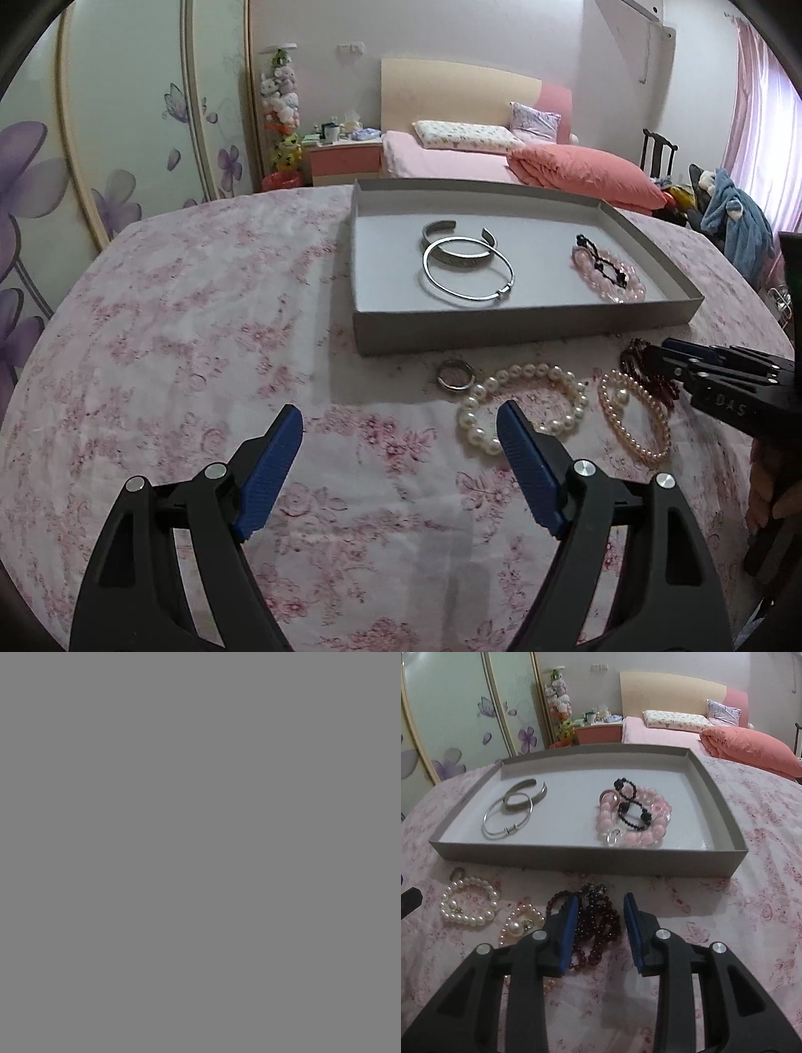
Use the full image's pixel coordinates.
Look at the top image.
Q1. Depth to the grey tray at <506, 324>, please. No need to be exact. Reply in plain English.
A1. In this image, the depth of the grey tray at <506, 324> is roughly 0.17 m.

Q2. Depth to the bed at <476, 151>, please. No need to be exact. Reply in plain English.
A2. In this image, the depth of the bed at <476, 151> is roughly 1.59 m.

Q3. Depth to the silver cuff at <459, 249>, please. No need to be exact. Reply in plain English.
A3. In this image, the depth of the silver cuff at <459, 249> is roughly 0.26 m.

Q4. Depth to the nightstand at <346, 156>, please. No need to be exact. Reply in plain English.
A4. In this image, the depth of the nightstand at <346, 156> is roughly 1.69 m.

